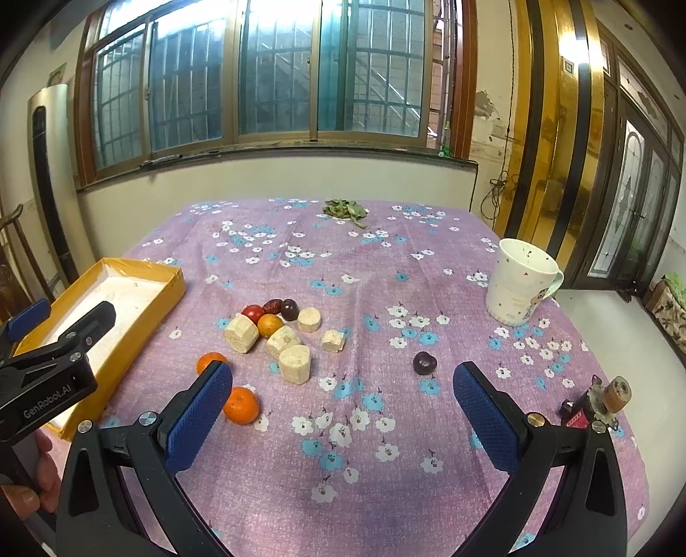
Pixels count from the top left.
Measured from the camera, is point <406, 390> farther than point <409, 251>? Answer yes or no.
No
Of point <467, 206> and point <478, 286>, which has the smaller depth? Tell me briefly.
Pretty sure it's point <478, 286>.
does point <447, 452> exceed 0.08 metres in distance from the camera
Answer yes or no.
Yes
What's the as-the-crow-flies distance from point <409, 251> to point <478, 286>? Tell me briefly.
My estimate is 0.152 metres.
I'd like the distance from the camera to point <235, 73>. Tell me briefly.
It's 1.013 metres away.
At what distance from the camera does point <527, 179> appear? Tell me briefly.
It's 1.073 metres away.
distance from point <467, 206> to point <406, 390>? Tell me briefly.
1.411 metres
